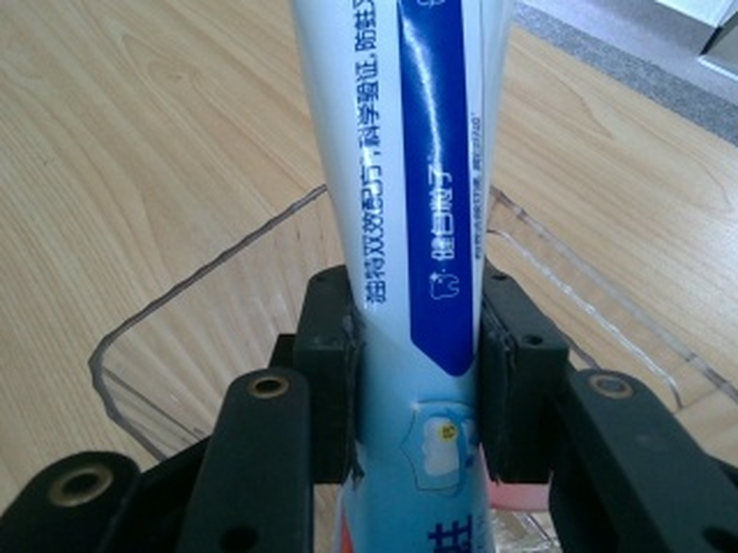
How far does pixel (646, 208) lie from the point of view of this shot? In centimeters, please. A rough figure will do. around 26 cm
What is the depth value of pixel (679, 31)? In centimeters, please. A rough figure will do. around 129 cm
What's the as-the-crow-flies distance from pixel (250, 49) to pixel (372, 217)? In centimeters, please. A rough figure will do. around 29 cm
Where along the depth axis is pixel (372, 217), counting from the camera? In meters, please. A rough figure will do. around 0.08 m
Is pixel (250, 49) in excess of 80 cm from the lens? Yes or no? no
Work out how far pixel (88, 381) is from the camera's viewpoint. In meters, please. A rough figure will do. around 0.21 m
